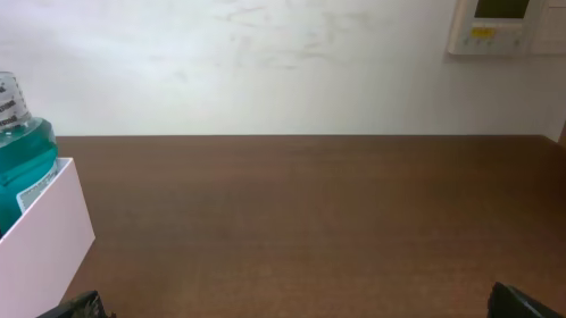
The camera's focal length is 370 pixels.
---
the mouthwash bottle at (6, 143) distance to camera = 26.0 cm.
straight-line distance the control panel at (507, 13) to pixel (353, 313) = 52.6 cm.
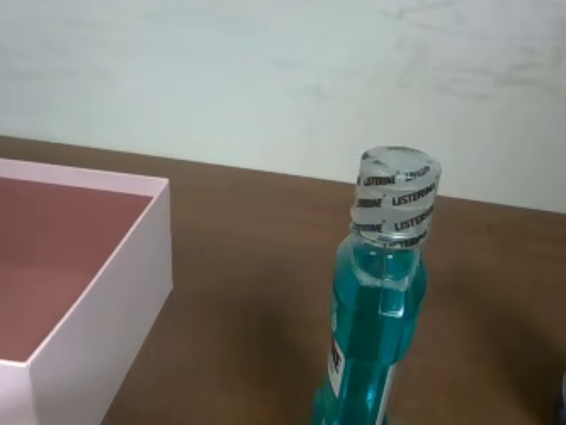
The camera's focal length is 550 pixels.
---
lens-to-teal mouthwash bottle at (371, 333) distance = 21.6 cm.
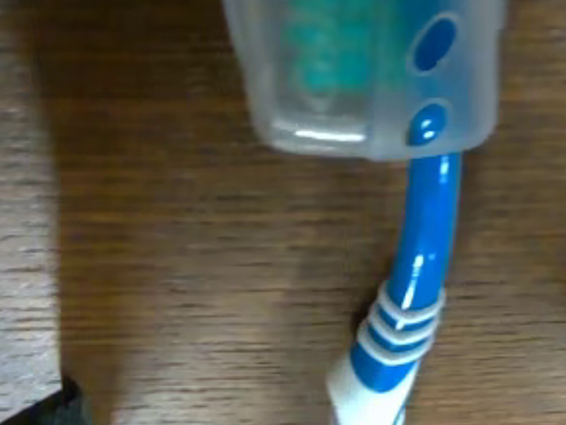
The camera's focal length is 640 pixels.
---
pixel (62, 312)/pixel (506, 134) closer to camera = Pixel (506, 134).
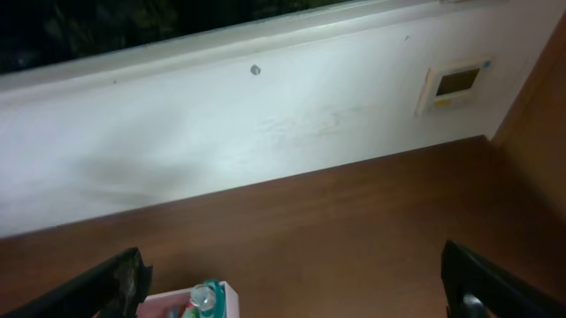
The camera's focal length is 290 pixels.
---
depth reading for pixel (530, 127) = 69.1 cm.
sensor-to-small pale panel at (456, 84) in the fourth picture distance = 60.9 cm.
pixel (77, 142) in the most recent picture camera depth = 56.9 cm.
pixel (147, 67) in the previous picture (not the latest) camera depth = 7.3 cm.
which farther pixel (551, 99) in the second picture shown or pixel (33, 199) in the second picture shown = Pixel (551, 99) in the second picture shown.
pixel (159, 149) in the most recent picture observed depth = 61.9 cm.
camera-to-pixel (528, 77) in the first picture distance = 63.3 cm.
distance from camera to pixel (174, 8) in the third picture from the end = 58.3 cm.
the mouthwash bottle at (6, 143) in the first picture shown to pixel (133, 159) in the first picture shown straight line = 27.3 cm.
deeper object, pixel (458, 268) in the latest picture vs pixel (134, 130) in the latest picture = Pixel (134, 130) in the latest picture.
